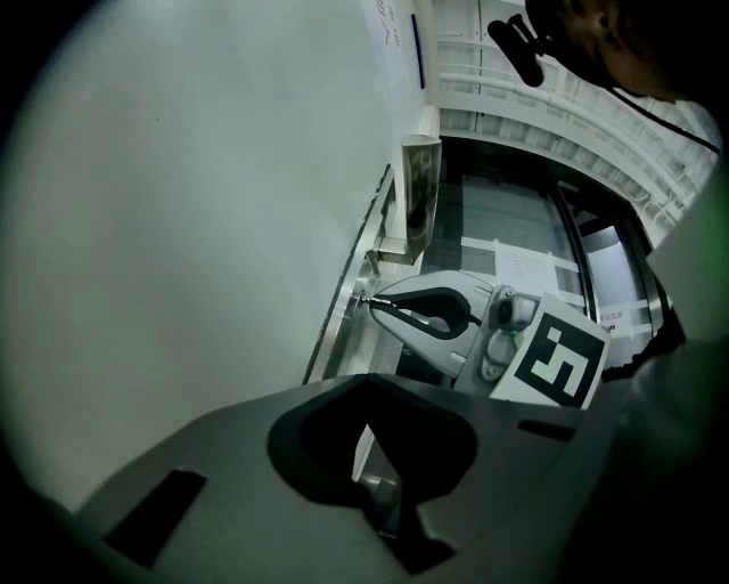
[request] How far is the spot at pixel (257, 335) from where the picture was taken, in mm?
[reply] I'd say 83 millimetres.
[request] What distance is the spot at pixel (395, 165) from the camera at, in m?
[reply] It's 0.249 metres away.
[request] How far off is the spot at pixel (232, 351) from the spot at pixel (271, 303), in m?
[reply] Best guess: 0.032 metres.
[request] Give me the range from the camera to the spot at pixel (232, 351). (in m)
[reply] About 0.069 metres from the camera.
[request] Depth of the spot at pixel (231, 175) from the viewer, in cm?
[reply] About 5.1 centimetres.
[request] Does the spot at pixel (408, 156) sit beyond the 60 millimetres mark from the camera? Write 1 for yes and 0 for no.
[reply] 1
